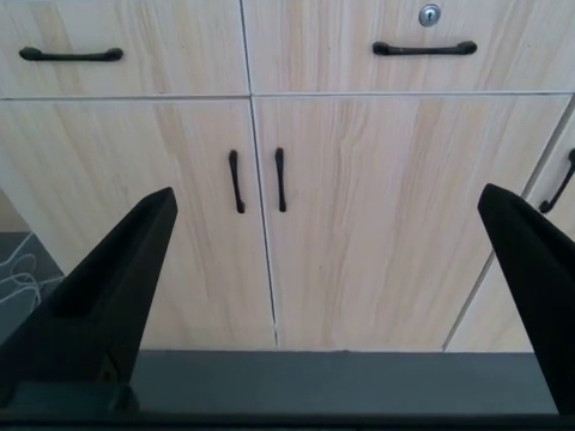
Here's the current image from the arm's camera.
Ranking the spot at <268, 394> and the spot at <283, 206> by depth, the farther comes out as the spot at <268, 394>.
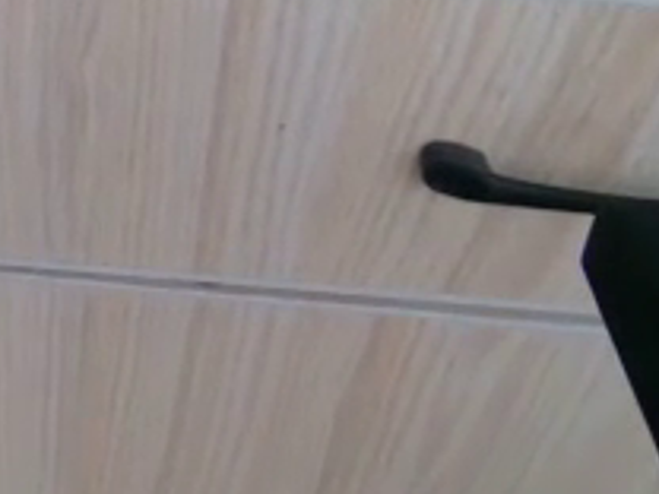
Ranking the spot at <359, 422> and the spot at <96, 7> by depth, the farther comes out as the spot at <359, 422>.
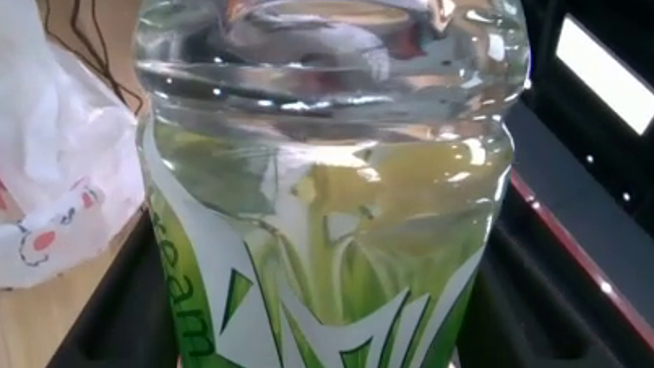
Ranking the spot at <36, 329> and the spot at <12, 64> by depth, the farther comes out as the spot at <12, 64>.
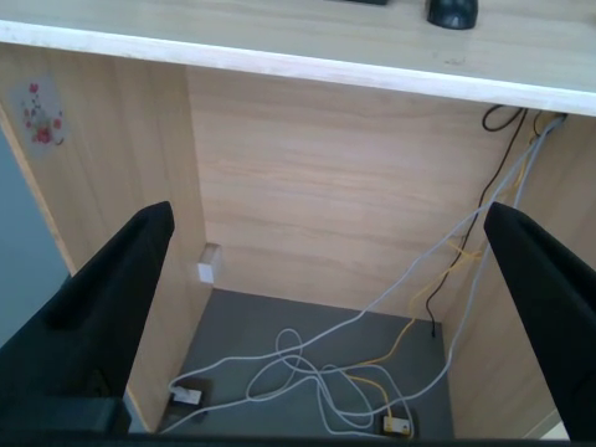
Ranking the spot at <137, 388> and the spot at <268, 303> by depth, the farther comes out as the spot at <268, 303>.
